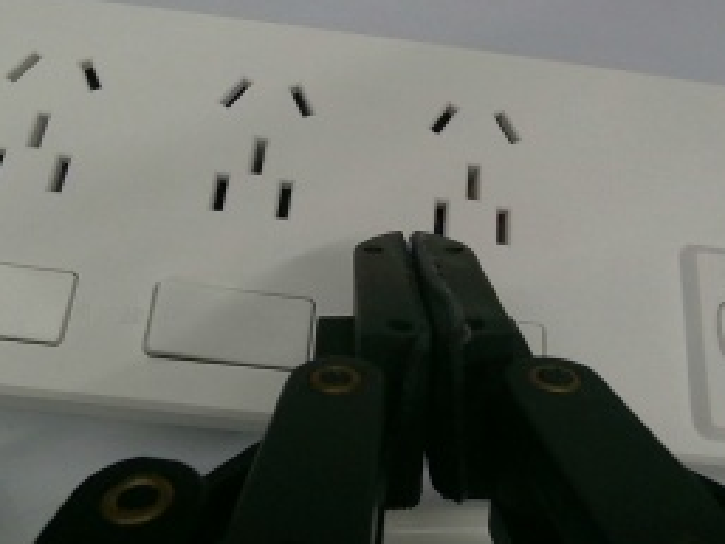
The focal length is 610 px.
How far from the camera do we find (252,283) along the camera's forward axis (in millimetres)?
115

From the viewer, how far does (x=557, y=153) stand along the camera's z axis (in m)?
0.130

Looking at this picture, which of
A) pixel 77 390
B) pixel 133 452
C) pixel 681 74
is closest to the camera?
pixel 77 390

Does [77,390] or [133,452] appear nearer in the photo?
[77,390]

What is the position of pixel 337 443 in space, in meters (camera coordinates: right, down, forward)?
(-0.003, 0.017, 0.061)

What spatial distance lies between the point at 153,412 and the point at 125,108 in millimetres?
62

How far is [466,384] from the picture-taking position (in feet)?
0.256

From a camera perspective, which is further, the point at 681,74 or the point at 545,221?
the point at 681,74

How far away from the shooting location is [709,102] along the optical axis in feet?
0.450

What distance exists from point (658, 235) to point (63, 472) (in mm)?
131

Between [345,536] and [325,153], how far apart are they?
0.088 meters

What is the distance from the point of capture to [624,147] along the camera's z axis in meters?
0.132

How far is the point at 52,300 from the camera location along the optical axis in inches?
4.38

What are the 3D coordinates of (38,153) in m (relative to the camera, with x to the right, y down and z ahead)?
(-0.064, -0.023, 0.121)

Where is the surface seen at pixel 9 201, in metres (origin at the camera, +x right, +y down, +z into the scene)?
(-0.067, -0.013, 0.117)

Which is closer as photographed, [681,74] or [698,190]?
[698,190]

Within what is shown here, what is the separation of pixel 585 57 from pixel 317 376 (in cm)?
13.8

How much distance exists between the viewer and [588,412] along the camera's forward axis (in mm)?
67

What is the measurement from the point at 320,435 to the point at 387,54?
3.85 inches

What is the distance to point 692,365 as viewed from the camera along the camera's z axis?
11.5 cm

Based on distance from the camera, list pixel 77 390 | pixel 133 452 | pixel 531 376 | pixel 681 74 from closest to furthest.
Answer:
1. pixel 531 376
2. pixel 77 390
3. pixel 133 452
4. pixel 681 74

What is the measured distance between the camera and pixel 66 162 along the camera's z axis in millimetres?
123

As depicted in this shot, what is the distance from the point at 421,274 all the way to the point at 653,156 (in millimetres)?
71
